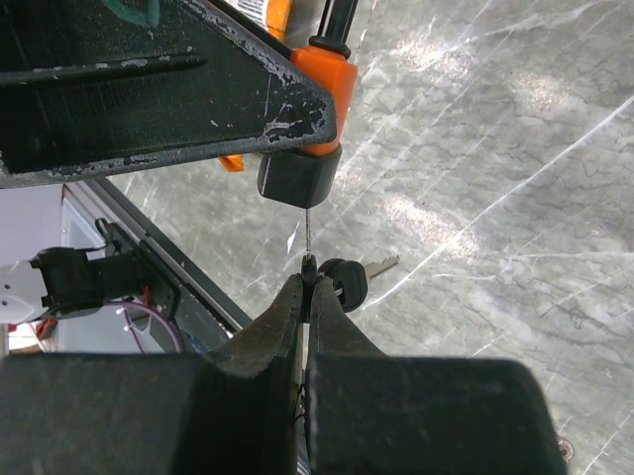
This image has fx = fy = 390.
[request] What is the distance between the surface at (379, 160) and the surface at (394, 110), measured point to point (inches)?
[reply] 1.6 in
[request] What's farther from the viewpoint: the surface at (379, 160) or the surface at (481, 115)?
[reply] the surface at (379, 160)
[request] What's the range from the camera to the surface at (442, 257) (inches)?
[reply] 11.6 in
